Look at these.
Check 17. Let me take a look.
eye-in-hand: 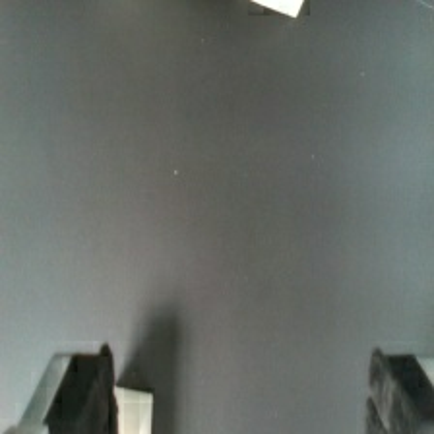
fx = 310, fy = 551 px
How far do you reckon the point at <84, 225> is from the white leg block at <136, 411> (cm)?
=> The point at <84, 225> and the white leg block at <136, 411> are 5.9 centimeters apart.
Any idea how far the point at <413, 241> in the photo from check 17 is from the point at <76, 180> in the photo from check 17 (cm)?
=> Between the point at <413, 241> in the photo from check 17 and the point at <76, 180> in the photo from check 17, the distance is 16.9 centimeters.
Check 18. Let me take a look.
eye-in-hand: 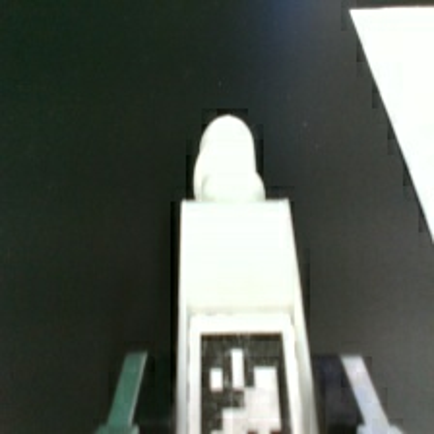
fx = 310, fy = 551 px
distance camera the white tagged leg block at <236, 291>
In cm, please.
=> Measured from the camera, the white tagged leg block at <236, 291> is 7.2 centimeters away.
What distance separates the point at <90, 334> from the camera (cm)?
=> Along the camera's viewing axis, the point at <90, 334> is 10.4 centimeters out.
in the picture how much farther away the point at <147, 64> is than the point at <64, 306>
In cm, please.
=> Compared with the point at <64, 306>, the point at <147, 64> is farther from the lens by 4.9 centimeters.
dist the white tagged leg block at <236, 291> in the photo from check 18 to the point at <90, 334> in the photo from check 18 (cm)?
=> A straight line from the white tagged leg block at <236, 291> in the photo from check 18 to the point at <90, 334> in the photo from check 18 would be 5.9 centimeters long.
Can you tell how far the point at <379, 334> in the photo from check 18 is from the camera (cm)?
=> Relative to the camera, the point at <379, 334> in the photo from check 18 sits at a depth of 10.9 centimeters.
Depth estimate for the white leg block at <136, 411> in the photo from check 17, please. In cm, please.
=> The white leg block at <136, 411> in the photo from check 17 is at a depth of 15.0 centimeters.
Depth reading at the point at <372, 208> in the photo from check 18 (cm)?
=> The camera is separated from the point at <372, 208> in the photo from check 18 by 12.9 centimeters.
